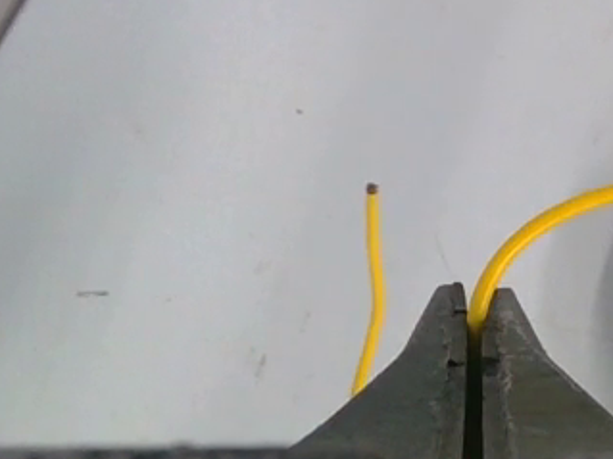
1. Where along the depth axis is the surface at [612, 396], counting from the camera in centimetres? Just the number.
40.0
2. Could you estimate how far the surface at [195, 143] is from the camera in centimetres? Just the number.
42.5
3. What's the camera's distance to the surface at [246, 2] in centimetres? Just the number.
44.5
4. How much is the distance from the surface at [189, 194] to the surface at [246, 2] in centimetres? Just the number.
10.8
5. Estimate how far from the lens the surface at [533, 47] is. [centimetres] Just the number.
44.7
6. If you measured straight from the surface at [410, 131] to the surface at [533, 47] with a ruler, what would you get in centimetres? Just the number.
8.9
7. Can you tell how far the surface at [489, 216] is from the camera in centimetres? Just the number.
42.1
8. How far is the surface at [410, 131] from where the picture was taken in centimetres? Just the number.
43.1
